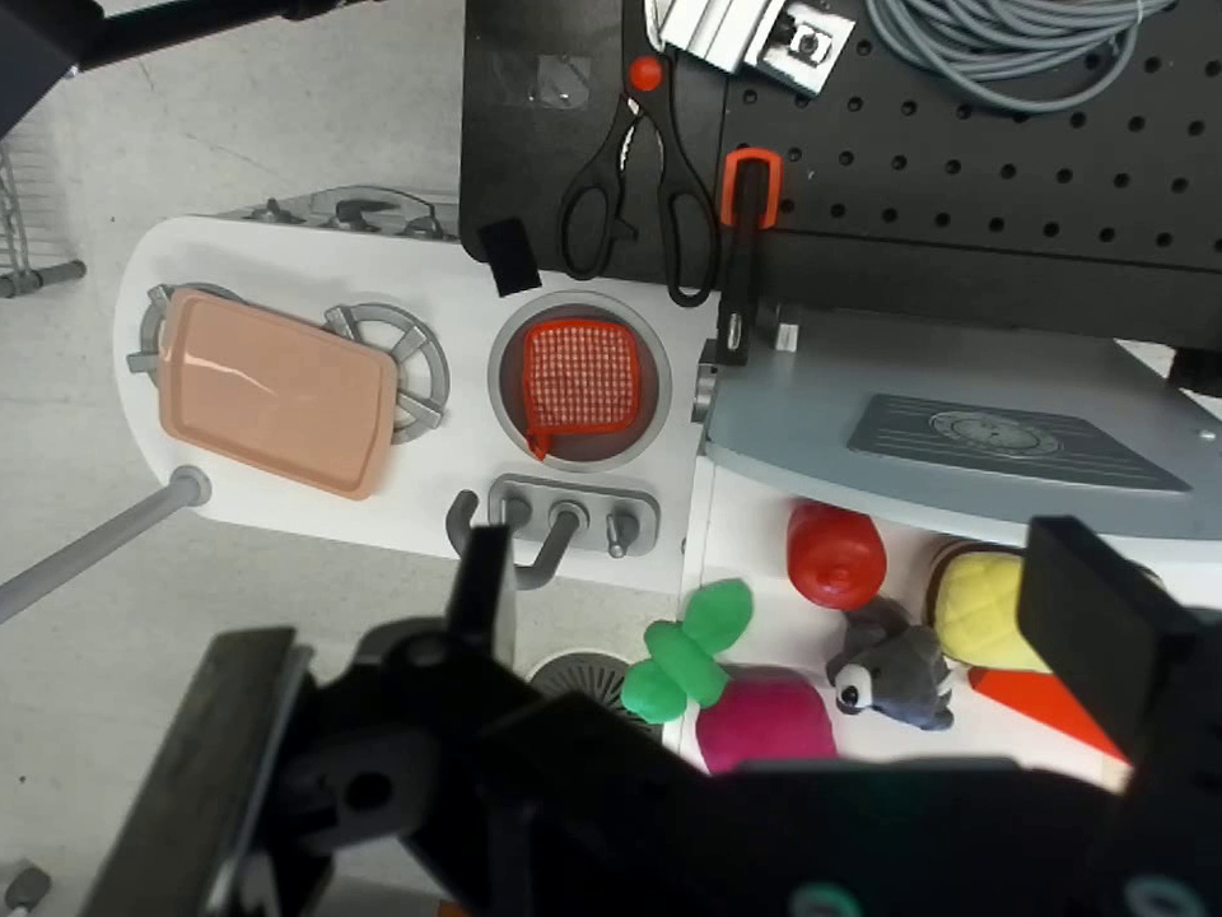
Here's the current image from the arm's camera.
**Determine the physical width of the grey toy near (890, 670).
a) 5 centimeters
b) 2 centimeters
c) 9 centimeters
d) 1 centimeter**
a) 5 centimeters

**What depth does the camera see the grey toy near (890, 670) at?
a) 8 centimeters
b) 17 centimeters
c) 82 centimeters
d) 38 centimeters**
d) 38 centimeters

